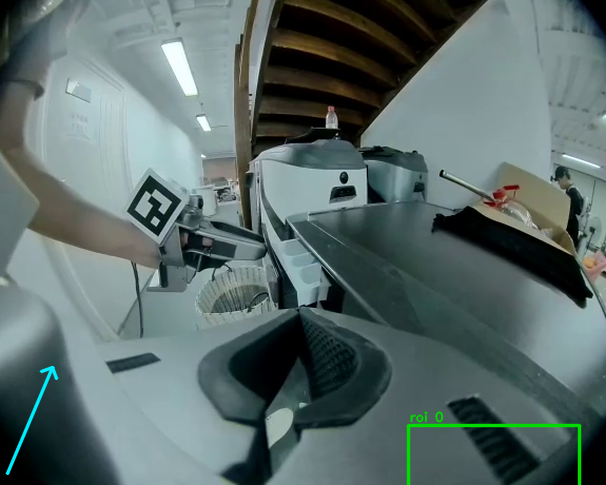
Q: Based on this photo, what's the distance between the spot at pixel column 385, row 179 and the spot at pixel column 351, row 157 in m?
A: About 0.471 m
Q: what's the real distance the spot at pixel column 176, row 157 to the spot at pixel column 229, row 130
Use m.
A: About 1.712 m
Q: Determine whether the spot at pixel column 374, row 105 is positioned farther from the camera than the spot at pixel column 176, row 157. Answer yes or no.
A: No
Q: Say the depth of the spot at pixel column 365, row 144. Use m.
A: About 1.538 m
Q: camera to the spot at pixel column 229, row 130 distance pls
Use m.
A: About 3.491 m
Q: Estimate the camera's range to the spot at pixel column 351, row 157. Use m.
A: About 0.640 m
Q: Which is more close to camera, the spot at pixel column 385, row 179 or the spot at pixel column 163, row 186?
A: The spot at pixel column 163, row 186
